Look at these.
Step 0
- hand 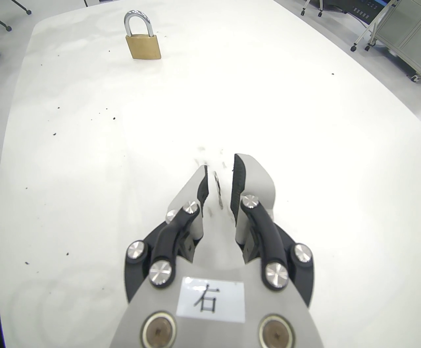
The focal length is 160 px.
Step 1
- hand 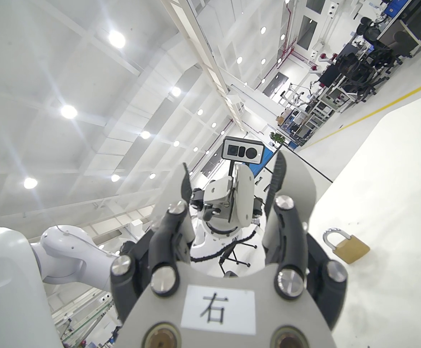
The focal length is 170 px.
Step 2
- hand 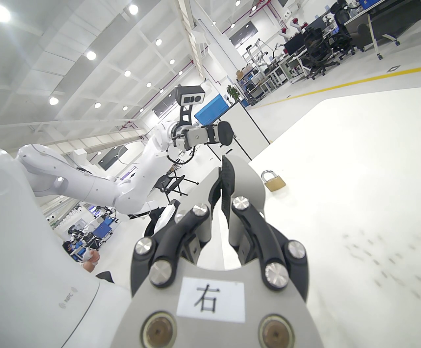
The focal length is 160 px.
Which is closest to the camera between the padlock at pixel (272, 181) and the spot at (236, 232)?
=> The spot at (236, 232)
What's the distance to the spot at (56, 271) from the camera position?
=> 25.4 cm
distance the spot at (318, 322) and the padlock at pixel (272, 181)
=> 28.0 cm
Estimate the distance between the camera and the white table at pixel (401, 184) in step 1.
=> 26.2 cm
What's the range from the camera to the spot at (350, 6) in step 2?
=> 240.6 cm
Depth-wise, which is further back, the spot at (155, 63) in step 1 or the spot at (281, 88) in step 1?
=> The spot at (281, 88) in step 1
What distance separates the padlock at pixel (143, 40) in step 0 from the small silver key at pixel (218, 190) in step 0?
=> 24.7 cm
